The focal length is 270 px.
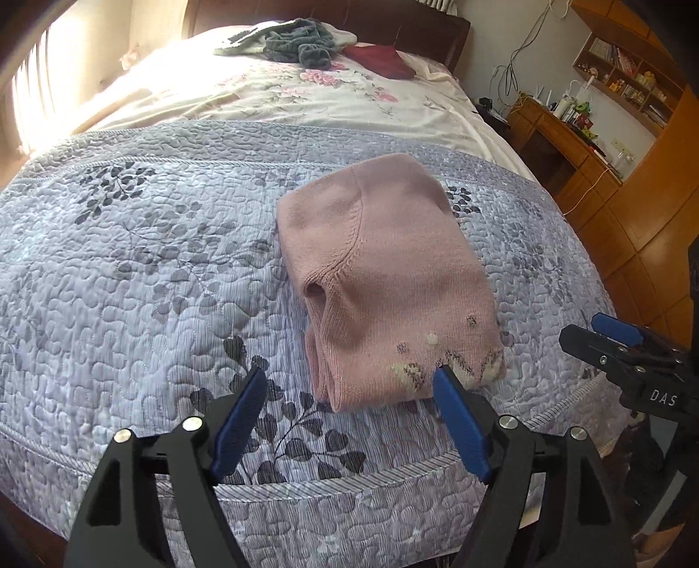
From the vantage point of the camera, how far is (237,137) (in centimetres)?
43.8

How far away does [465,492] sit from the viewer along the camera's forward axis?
0.717 ft

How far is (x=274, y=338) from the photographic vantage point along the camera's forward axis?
0.859ft

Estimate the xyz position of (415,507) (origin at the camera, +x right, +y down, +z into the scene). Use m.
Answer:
(0.066, 0.209, 0.202)

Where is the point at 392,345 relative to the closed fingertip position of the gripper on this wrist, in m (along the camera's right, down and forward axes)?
(0.039, 0.009, 0.107)

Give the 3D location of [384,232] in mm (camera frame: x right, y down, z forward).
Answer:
(38, -71, 287)

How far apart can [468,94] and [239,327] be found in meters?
2.20

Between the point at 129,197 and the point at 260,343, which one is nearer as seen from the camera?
the point at 260,343

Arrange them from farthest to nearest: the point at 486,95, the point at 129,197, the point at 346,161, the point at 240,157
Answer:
the point at 486,95, the point at 346,161, the point at 240,157, the point at 129,197

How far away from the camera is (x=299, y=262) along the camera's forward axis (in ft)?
0.79

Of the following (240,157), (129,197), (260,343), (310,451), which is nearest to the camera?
(310,451)

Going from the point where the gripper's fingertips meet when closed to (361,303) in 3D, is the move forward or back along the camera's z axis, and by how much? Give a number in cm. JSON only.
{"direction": "forward", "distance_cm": 11.2}

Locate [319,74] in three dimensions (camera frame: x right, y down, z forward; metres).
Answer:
(-0.108, -0.801, 0.713)

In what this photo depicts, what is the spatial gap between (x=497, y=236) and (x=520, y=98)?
2138 mm

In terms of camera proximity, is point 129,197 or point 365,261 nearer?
point 365,261

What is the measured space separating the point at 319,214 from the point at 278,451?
10.01 inches

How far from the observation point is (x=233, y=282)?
0.27 metres

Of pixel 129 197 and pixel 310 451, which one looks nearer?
pixel 310 451

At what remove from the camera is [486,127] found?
2.912ft

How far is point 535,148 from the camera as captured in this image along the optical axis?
1.49m

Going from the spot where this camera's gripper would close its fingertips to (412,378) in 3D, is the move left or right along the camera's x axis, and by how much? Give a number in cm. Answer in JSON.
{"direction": "right", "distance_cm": 5.5}

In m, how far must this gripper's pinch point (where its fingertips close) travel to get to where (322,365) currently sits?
0.10

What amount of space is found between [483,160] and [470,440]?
0.79m

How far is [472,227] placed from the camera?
1.396ft

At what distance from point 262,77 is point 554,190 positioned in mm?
2199

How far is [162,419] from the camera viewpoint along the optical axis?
0.17 metres

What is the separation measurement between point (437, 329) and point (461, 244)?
114 mm
